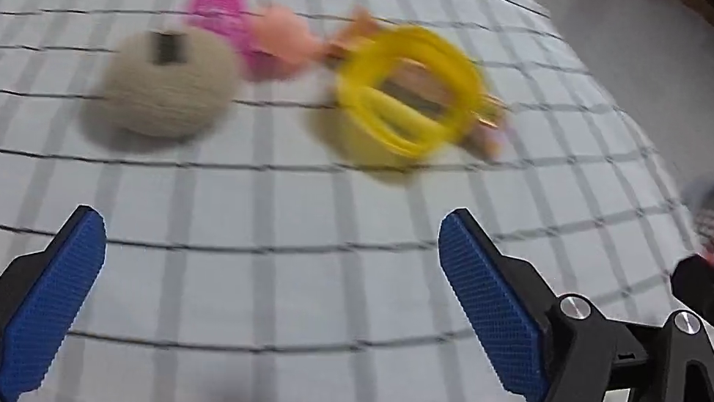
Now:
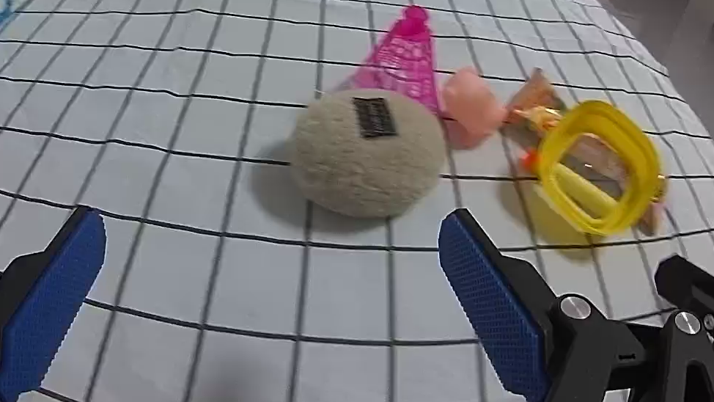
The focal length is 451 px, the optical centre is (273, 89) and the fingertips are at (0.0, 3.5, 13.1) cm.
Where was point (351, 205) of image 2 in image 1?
[149, 126]
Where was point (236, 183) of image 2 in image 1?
[68, 115]
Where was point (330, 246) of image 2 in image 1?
[132, 164]
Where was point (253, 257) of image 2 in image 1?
[67, 173]
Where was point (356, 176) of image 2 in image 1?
[148, 98]
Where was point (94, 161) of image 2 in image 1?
out of view
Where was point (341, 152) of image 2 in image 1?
[134, 77]
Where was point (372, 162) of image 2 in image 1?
[161, 85]
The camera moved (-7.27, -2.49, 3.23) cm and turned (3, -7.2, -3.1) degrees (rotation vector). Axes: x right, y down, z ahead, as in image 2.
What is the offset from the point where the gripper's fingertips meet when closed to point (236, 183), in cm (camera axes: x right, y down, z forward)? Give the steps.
In image 1: (68, 115)
Lens distortion: too large to triangulate
Depth by eye ≈ 22.6 cm
Right of the camera = (x - centre x) * depth / focal length = (236 - 273) * 22.6 / 451 = -1.9 cm
Down from the camera = (y - centre y) * depth / focal length = (183 - 89) * 22.6 / 451 = 4.7 cm
Offset = (right, down, depth) - fingertips = (-1.9, 4.7, 22.6) - (0.0, 3.5, 13.1) = (-1.9, 1.2, 9.5) cm
Between the fingers? no
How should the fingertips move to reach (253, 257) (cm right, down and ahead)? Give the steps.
In image 1: (67, 173)
Lens distortion: too large to triangulate
Depth by eye ≈ 19.3 cm
Right of the camera ≈ -0.9 cm
Down from the camera ≈ 7.6 cm
Offset = (right, down, depth) - fingertips = (-0.9, 7.6, 19.3) - (0.0, 3.5, 13.1) = (-0.9, 4.1, 6.2) cm
Between the fingers? no
